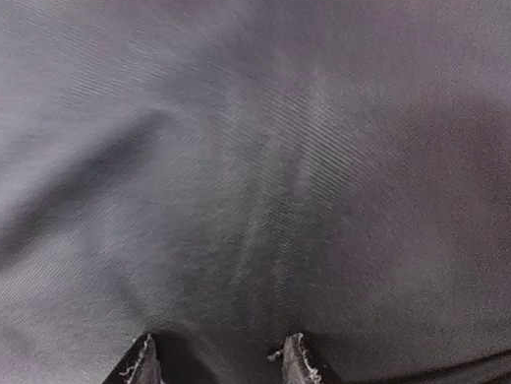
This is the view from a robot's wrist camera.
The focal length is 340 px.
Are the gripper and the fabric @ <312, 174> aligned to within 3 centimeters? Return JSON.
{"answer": false}
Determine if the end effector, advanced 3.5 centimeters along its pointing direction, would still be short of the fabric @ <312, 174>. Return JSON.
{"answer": false}
